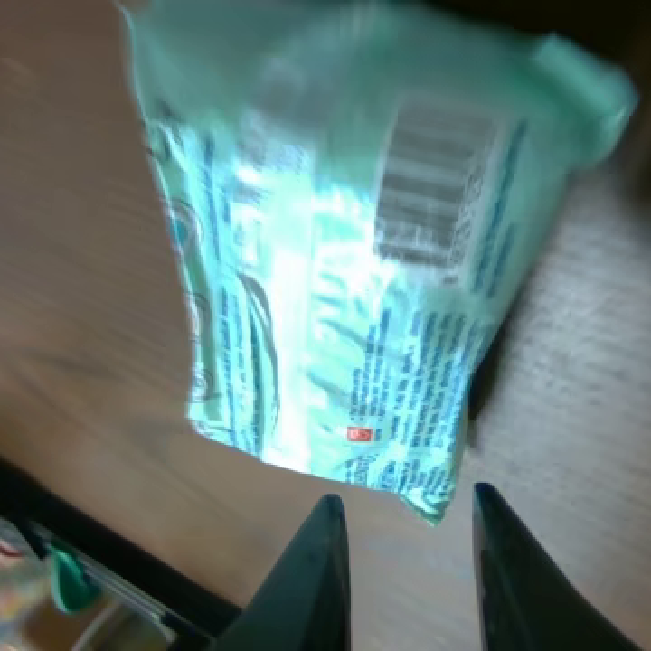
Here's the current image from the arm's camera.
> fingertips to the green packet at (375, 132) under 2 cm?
No.
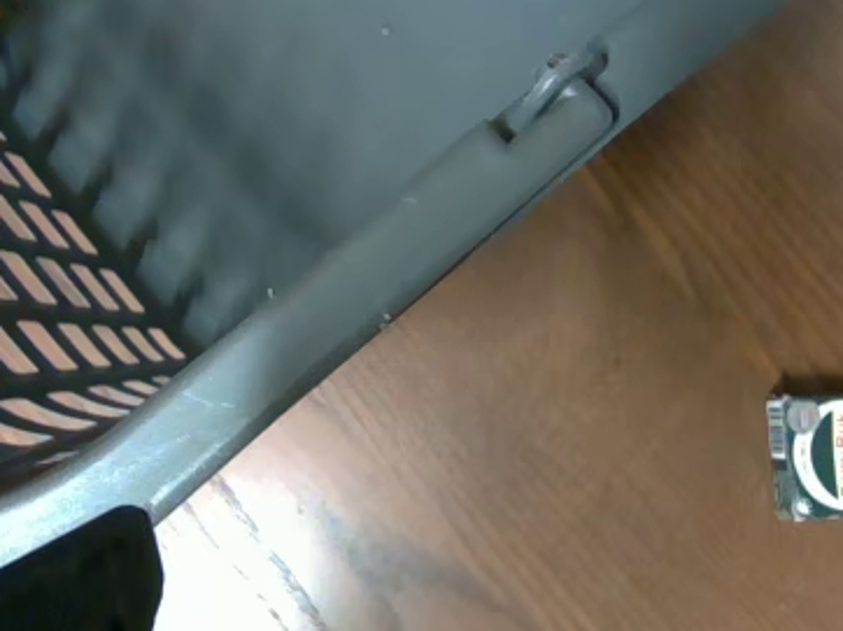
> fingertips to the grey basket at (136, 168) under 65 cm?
Yes.
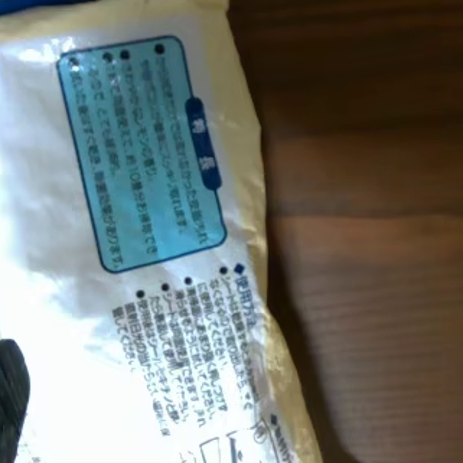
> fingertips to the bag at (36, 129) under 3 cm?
No.
